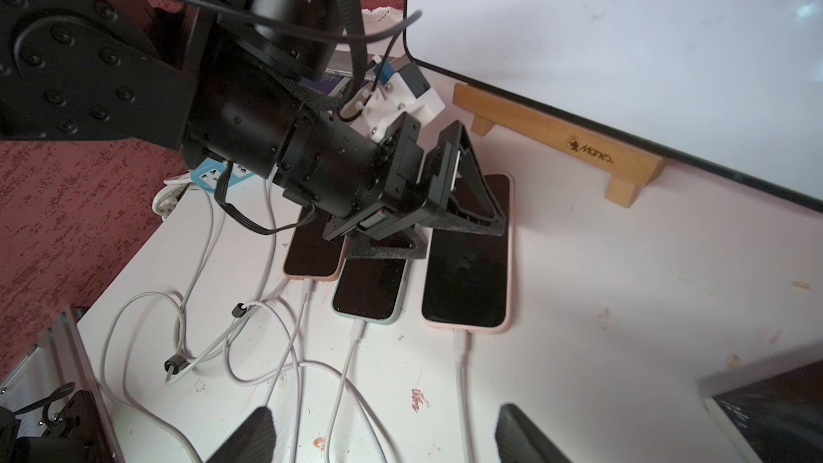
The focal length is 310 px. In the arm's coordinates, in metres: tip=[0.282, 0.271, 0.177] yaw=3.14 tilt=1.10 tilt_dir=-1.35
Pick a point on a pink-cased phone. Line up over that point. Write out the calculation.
Pink-cased phone: pixel (501, 327)
Where the gripper would land: (471, 452)
Gap right in the picture ≈ 0.036 m
Gap up in the picture ≈ 0.078 m
Picture right, in the arm's axes = (cos(yaw), sin(yaw)) = (cos(3.14), sin(3.14)) = (-1.000, 0.002)
Picture up, in the arm's axes = (-sin(yaw), cos(yaw)) = (-0.002, -1.000)
Move = gap right * picture right + gap up * picture up = 0.036 * (-1.000, 0.002) + 0.078 * (-0.002, -1.000) = (-0.036, -0.078) m
Target = tip + move = (0.282, 0.271) + (-0.036, -0.078) = (0.246, 0.193) m
Length of the move = sqrt((-0.036)^2 + (-0.078)^2) = 0.086 m
Lined up already (within 0.02 m)? 0.086 >= 0.02, so no
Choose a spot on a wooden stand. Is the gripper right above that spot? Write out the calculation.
Wooden stand: pixel (635, 167)
Where the gripper would land: (471, 452)
Gap right in the picture ≈ 0.143 m
Gap up in the picture ≈ 0.151 m
Picture right, in the arm's axes = (cos(yaw), sin(yaw)) = (cos(3.14), sin(3.14)) = (-1.000, 0.002)
Picture up, in the arm's axes = (-sin(yaw), cos(yaw)) = (-0.002, -1.000)
Move = gap right * picture right + gap up * picture up = 0.143 * (-1.000, 0.002) + 0.151 * (-0.002, -1.000) = (-0.143, -0.151) m
Target = tip + move = (0.282, 0.271) + (-0.143, -0.151) = (0.139, 0.120) m
Length of the move = sqrt((-0.143)^2 + (-0.151)^2) = 0.208 m
Lined up (within 0.02 m)? 0.208 >= 0.02, so no
